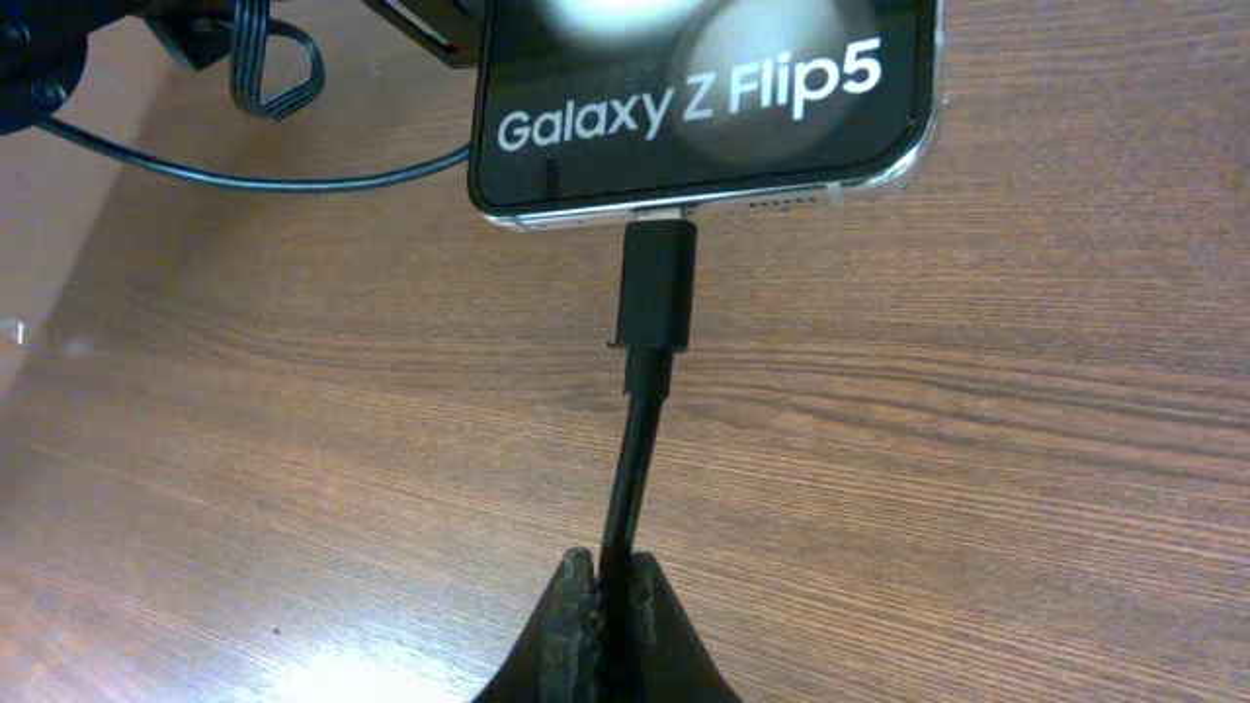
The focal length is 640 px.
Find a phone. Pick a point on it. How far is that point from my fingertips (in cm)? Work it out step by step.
Where the fingertips would meet: at (618, 582), depth: about 9.5 cm
Phone: at (666, 108), depth: about 8.2 cm
Ahead = object depth - fingertip depth = 8.2 - 9.5 = -1.3 cm
Right of the fingertips: about 0.6 cm
Down from the fingertips: about -6.6 cm
Total distance = sqrt(ahead^2 + right^2 + down^2) = sqrt((-1.3)^2 + 0.6^2 + (-6.6)^2) = 6.8 cm
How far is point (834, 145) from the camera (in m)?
0.073
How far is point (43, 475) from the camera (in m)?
0.548
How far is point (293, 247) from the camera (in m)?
0.500
